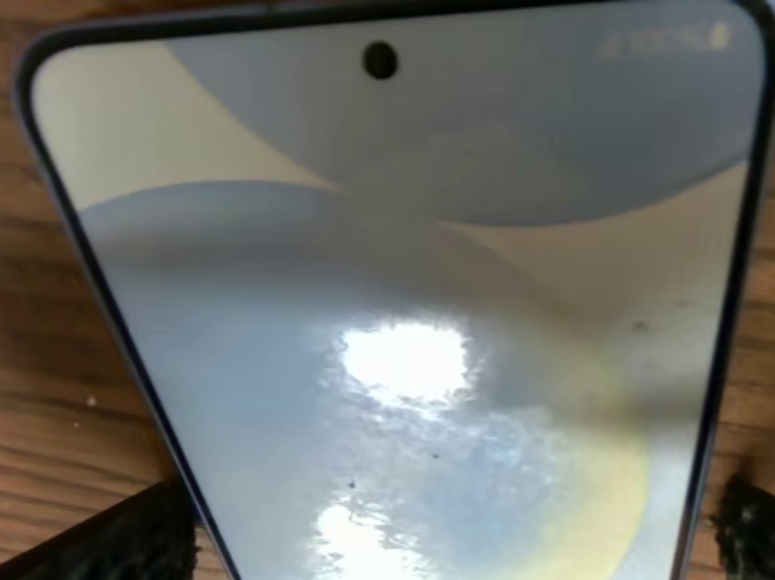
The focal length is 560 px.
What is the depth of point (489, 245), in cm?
6.7
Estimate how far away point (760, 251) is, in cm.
7.0
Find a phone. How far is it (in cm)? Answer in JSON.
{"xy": [409, 199], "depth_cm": 6.4}
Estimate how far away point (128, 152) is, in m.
0.062
